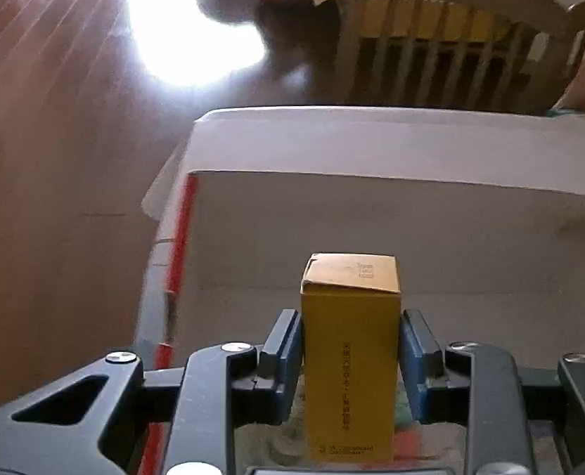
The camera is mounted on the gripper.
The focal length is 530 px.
Question: Find the depth of point (8,443). Use inches. Reply in plain English.
Answer: Along the camera's viewing axis, point (8,443) is 2.7 inches out.

Question: Please tell me the depth of point (564,244) as seen from the camera. Use inches. Reply in plain English.
Answer: The estimated depth of point (564,244) from the camera is 13.7 inches.

Question: Does point (380,87) lie beyond 160 inches of the camera?
Answer: nope

Question: I'd like to know which is nearer the camera: point (301,208) or point (219,9). Reply in plain English.
Answer: Comparing how far point (301,208) and point (219,9) are from the camera, the nearer is point (301,208).

Question: Point (229,223) — depth? Use inches. Reply in plain English.
Answer: The distance between the lens and point (229,223) is 13.0 inches.

